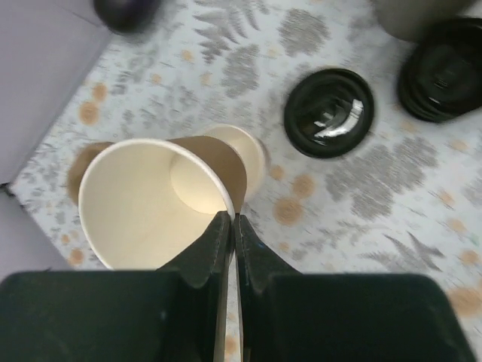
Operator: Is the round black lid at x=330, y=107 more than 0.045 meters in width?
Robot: Yep.
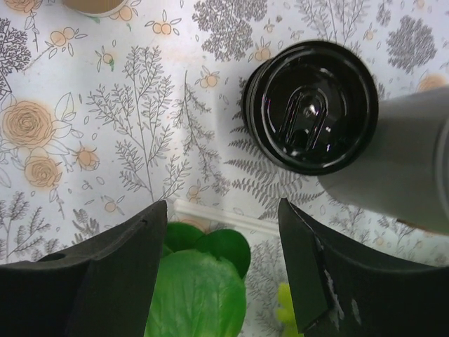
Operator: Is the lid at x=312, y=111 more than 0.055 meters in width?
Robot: Yep.
